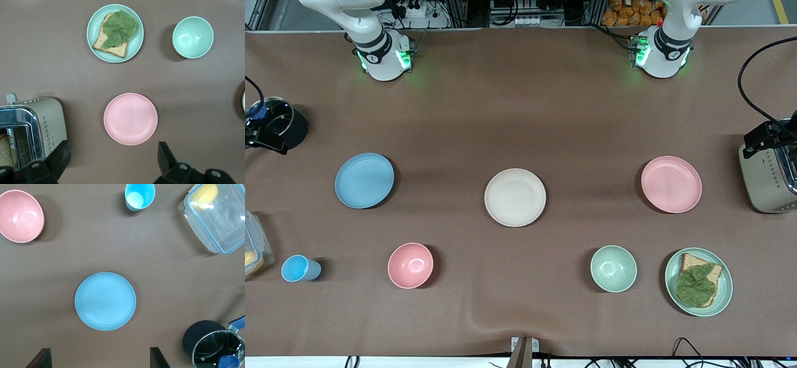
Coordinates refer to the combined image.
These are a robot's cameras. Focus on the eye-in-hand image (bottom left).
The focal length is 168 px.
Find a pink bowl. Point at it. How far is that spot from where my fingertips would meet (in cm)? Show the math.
Where the fingertips would meet: pixel (101, 349), depth ≈ 16.4 cm
Pink bowl: pixel (18, 215), depth ≈ 49.6 cm
Forward = object depth - fingertip depth = 49.6 - 16.4 = 33.2 cm
Right of the fingertips ≈ -27.0 cm
Down from the fingertips ≈ -27.7 cm
Straight-line distance = sqrt(forward^2 + right^2 + down^2) = sqrt(33.2^2 + (-27.0)^2 + (-27.7)^2) = 51.0 cm
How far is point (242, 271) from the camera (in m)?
0.554
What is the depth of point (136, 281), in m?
0.558
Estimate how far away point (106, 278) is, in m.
0.552
